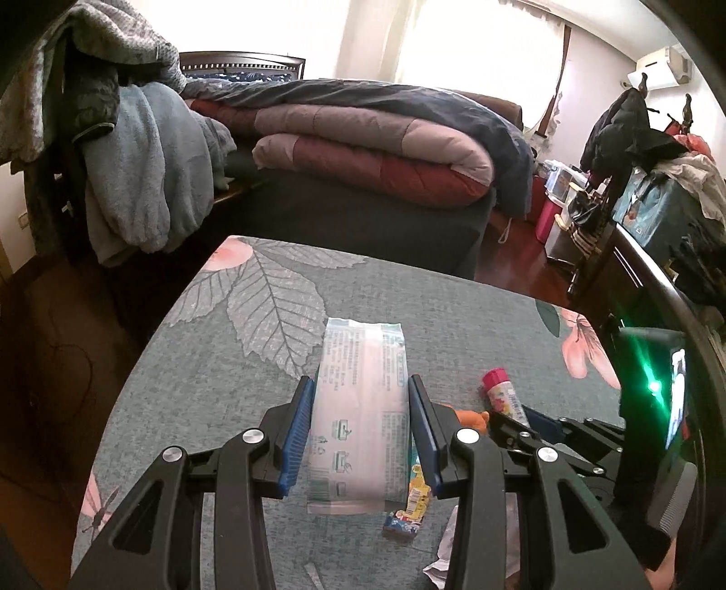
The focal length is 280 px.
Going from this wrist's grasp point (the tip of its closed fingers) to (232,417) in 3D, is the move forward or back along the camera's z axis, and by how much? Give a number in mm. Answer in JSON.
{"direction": "forward", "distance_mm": 45}

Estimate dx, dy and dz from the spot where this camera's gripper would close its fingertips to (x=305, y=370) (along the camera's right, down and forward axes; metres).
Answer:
(-0.042, 0.012, 0.085)

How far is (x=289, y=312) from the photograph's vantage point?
25.9 cm

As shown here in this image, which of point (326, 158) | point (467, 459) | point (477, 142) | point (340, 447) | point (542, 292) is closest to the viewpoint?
point (467, 459)

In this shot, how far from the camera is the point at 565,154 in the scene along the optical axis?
75.91 inches

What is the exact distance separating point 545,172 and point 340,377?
2.940 meters

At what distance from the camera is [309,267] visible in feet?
1.027

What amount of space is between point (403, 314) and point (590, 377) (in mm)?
272

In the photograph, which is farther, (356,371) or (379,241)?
(379,241)

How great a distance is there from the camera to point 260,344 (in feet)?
0.740

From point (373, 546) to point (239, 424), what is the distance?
0.405 ft

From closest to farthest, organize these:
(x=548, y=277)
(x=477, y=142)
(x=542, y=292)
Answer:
(x=477, y=142)
(x=542, y=292)
(x=548, y=277)

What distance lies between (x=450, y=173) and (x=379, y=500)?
19.84 inches

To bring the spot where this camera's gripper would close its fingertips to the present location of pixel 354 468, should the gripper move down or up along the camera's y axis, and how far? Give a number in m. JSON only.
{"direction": "down", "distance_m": 0.024}

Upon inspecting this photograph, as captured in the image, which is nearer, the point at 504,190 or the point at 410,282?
the point at 410,282

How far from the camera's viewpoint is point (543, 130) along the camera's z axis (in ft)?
6.238

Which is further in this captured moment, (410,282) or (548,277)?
(548,277)

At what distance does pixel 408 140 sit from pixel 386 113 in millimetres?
87

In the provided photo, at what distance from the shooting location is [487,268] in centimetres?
148.6

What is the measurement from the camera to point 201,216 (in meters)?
0.483

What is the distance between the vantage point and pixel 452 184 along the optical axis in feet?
1.461

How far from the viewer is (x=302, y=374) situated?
21.3 cm

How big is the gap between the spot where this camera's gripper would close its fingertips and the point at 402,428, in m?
0.034

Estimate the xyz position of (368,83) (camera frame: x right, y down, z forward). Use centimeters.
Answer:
(2.2, -50.7, 46.2)

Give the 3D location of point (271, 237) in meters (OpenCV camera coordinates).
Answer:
(-0.233, -0.198, 0.701)

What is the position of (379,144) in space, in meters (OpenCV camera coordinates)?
(0.041, -0.329, 0.475)

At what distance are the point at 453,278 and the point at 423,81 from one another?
3.068m
